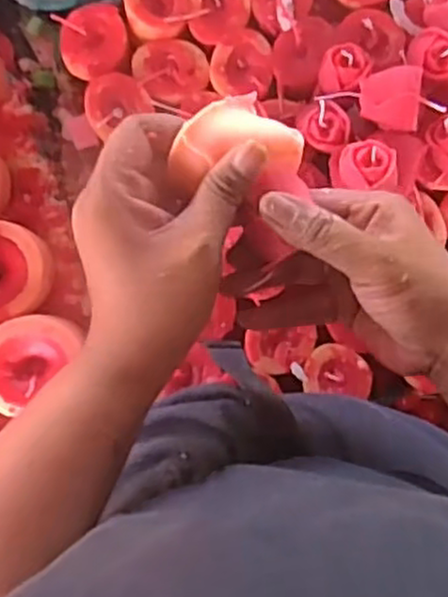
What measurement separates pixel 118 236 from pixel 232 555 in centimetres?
14.7

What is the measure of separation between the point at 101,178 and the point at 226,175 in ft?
0.174

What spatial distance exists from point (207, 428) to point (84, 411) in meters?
0.102

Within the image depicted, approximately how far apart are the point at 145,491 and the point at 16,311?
0.177 m

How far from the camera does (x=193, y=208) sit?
321 millimetres

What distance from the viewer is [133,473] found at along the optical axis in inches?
15.99

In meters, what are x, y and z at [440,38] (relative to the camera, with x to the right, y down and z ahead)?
(0.143, -0.172, 0.467)

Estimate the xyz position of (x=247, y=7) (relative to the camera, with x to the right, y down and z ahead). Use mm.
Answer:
(18, -212, 529)

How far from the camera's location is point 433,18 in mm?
505

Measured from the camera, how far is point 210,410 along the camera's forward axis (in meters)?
0.407

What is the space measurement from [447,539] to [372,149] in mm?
293

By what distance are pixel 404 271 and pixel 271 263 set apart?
64 millimetres

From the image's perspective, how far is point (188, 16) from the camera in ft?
1.736

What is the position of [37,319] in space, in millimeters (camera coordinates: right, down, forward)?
(-120, 13, 496)

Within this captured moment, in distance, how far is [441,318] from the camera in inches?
12.56

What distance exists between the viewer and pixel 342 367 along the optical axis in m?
0.512

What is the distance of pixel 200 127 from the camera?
323 millimetres

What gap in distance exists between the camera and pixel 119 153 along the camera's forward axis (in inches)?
12.54
